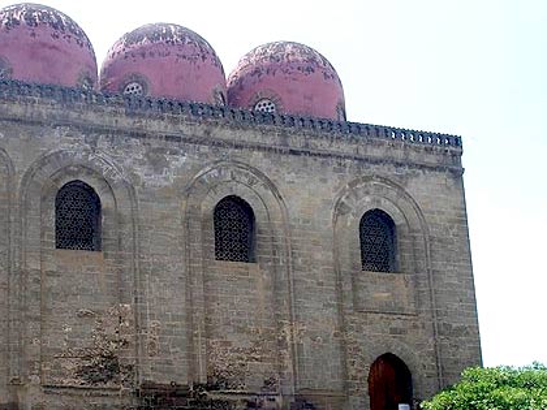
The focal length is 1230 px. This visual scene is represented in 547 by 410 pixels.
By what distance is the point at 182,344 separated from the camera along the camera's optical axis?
66.6 ft

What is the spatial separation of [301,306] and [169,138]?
3.71 metres

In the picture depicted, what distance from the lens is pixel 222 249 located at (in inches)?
846

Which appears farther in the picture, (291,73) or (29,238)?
(291,73)

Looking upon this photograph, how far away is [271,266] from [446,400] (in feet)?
14.1

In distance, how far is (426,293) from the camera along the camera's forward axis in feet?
74.3

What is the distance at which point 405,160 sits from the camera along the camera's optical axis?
76.8 ft

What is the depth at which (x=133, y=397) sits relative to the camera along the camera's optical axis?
64.7 feet

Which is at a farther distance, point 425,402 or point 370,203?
point 370,203

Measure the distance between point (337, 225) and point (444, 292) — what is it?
7.81ft

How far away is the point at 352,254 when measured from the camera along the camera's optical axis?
881 inches

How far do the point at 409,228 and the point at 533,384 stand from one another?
16.0ft

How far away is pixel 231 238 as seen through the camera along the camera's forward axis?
2169 centimetres

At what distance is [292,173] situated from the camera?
73.0 ft

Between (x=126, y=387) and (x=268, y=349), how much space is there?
2.64 metres

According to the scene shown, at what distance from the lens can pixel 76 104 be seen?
20.7 m

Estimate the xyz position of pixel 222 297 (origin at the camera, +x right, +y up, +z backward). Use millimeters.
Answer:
(-874, -1571, -20922)

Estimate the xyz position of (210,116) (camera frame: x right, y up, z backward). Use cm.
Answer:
(-111, 156, -2170)

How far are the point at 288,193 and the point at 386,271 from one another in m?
2.38

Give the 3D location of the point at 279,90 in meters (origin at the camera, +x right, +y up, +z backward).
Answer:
(0.11, 2.20, -23.64)

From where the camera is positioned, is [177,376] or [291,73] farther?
[291,73]
